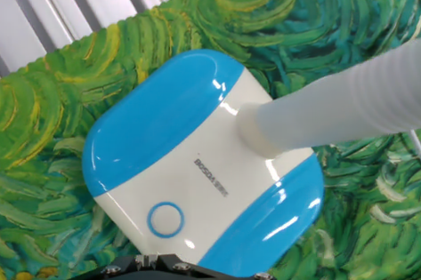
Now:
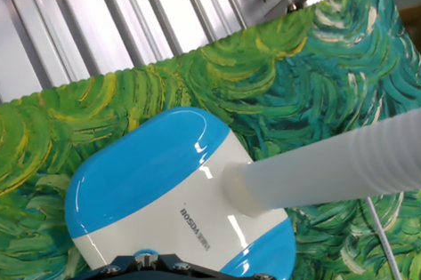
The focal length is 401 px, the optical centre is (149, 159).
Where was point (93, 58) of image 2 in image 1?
[94, 10]
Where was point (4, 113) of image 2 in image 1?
[13, 83]
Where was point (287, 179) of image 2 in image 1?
[297, 120]
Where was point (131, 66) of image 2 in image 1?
[133, 13]
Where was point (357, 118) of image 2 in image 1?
[394, 33]
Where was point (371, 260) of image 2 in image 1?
[413, 185]
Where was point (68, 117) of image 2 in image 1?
[76, 78]
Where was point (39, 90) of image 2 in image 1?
[43, 54]
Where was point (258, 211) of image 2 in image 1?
[276, 152]
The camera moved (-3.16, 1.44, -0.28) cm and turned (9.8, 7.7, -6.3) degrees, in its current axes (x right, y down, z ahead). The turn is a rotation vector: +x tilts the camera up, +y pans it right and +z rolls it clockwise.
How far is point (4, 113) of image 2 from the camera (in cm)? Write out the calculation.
Same point in image 1: (13, 83)
Lens distortion: small
Corrected for the turn = (13, 83) rotated by (-9.8, -7.7, 6.3) degrees = (-41, 132)
Shift in x = -41 − 4 = -45 px
Pixels from centre = -41 − 149 = -190 px
Depth = (focal length × move right − pixels from centre × move ahead) ÷ shift = (401 × (-3.16) − (-190) × (-0.28)) ÷ (-45) = (-1267.16 − 53.2) ÷ (-45) = -1320.36 ÷ (-45) = 29.3 cm
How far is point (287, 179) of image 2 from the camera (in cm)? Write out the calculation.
Same point in image 1: (297, 120)
Lens distortion: small
Corrected for the turn = (297, 120) rotated by (-9.8, -7.7, 6.3) degrees = (238, 202)
Shift in x = 238 − 287 = -49 px
Pixels from centre = 238 − 149 = 89 px
Depth = (focal length × move right − pixels from centre × move ahead) ÷ shift = (401 × (-3.16) − 89 × (-0.28)) ÷ (-49) = (-1267.16 − (-24.92)) ÷ (-49) = -1242.24 ÷ (-49) = 25.4 cm
